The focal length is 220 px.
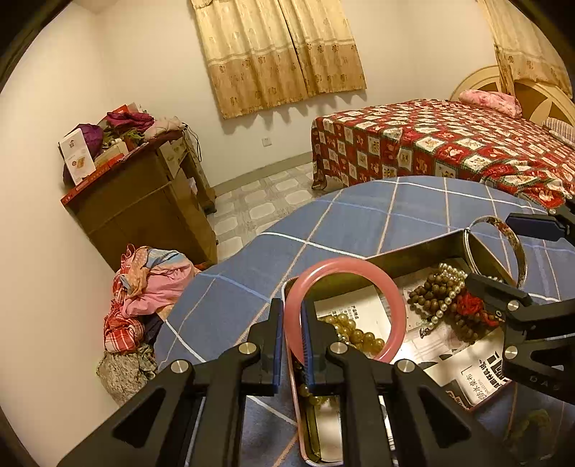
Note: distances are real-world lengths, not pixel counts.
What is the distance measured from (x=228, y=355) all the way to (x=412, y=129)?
2.775ft

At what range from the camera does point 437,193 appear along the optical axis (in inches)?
11.74

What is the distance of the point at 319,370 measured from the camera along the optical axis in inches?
2.61

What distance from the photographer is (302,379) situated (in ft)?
0.44

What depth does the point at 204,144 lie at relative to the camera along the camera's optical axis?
5.953 ft

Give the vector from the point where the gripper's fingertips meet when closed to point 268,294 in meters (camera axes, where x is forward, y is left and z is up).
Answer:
(0.103, 0.022, -0.016)

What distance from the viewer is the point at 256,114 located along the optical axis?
1.80 m

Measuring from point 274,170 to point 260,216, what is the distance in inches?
31.61

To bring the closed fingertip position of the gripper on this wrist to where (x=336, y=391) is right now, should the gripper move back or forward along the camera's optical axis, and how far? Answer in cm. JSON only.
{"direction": "back", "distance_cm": 6.9}

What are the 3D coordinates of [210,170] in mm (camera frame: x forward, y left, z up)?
(1986, 779, 759)

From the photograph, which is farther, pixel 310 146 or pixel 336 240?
pixel 310 146

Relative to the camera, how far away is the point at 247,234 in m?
1.48

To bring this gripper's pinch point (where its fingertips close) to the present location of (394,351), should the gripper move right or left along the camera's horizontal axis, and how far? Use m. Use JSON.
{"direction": "right", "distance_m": 0.065}

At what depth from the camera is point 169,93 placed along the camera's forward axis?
1.40 m

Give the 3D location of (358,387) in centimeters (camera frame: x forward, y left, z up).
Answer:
(5.4, -2.0, -4.1)

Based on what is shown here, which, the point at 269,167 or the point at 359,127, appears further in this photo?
the point at 269,167

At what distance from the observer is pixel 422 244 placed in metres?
0.18

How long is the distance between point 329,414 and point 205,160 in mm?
2193

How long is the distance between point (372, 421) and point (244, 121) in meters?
2.20

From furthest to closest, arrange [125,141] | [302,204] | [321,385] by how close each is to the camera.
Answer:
[302,204] → [125,141] → [321,385]

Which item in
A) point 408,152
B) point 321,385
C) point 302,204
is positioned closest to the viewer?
point 321,385

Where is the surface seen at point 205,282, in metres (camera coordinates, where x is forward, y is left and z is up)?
(0.284, 0.115, -0.047)

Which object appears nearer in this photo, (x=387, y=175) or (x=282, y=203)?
(x=387, y=175)

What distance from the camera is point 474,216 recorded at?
0.24m

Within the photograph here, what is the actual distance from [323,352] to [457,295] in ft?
0.50

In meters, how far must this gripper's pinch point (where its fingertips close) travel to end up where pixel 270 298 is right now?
0.10

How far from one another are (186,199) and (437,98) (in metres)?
2.94
